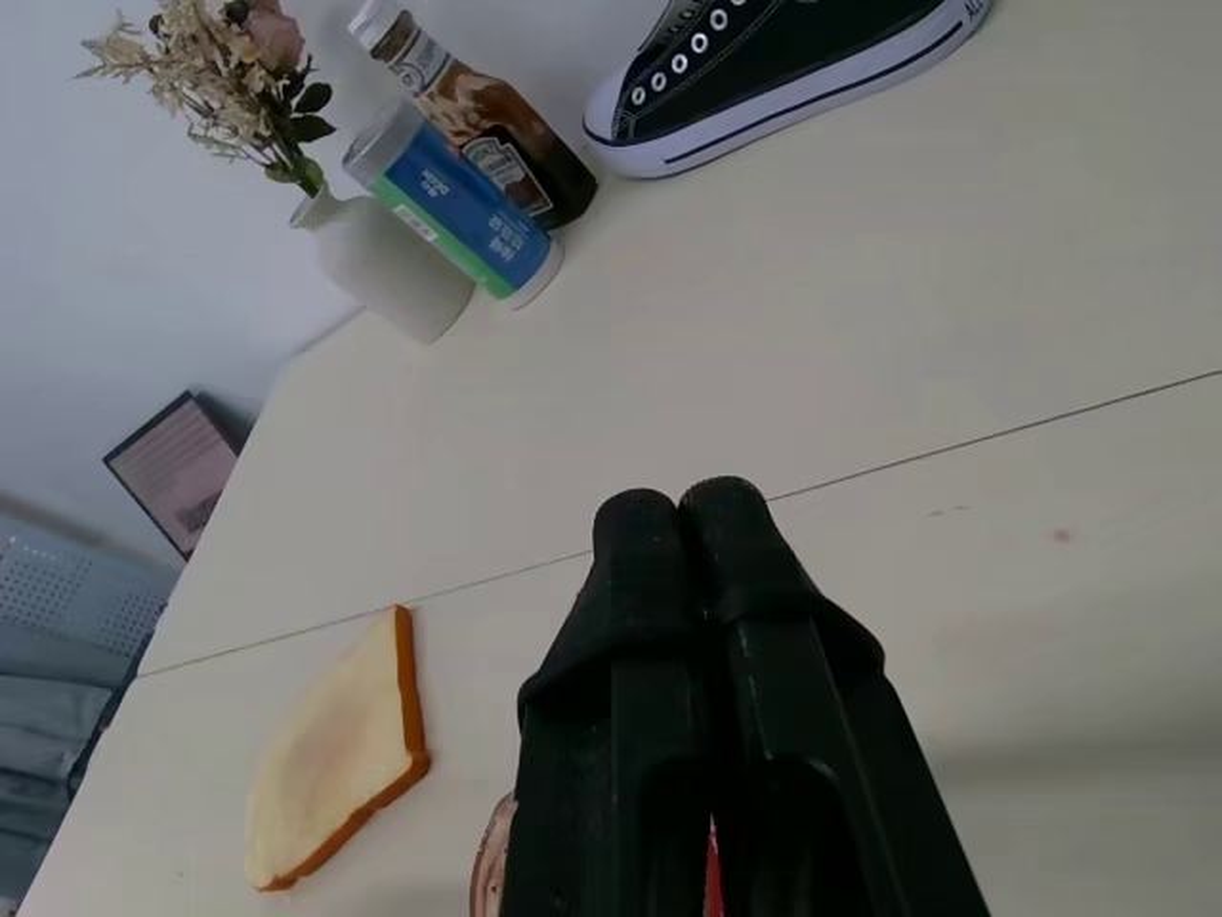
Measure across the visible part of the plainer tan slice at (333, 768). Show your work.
True span: about 13.7 cm
Edge pixels: (244, 866), (417, 678)
Apparent span = sqrt((417 - 244)^2 + (866 - 678)^2) = 255 px
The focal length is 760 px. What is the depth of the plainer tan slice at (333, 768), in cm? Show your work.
Depth = focal length * true span / apparent span = 760 * 13.7 / 255 = 40.8 cm
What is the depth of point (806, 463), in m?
0.294
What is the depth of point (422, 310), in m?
0.604
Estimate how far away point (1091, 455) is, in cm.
22.5
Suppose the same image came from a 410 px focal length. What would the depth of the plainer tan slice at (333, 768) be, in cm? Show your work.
Depth = focal length * true span / apparent span = 410 * 13.7 / 255 = 22.0 cm
